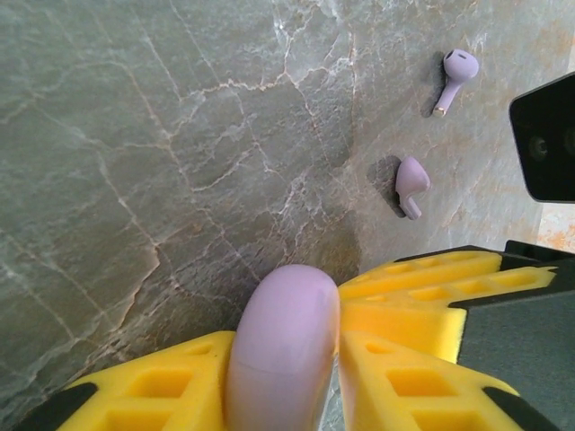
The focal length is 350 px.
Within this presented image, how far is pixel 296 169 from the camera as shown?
0.349 ft

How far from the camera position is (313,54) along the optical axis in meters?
0.103

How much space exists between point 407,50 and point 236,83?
9.1 centimetres

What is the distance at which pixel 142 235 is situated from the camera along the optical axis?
7.5cm

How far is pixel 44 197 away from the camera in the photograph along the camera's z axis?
61 mm

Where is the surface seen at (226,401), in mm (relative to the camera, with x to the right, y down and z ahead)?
(-12, 38, 72)

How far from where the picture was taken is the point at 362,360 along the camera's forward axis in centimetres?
7.2

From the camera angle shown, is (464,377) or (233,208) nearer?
(464,377)

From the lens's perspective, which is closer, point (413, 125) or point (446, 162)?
point (413, 125)

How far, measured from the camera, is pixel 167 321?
0.273 ft

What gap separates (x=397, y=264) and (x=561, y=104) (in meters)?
0.078

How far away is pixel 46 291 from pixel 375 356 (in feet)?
0.212

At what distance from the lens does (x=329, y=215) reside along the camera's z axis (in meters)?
0.123

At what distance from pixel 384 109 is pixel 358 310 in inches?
3.07

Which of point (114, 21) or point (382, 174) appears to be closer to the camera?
point (114, 21)

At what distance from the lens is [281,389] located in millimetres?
69

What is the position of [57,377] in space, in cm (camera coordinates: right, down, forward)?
(-4.4, 3.1, 6.8)
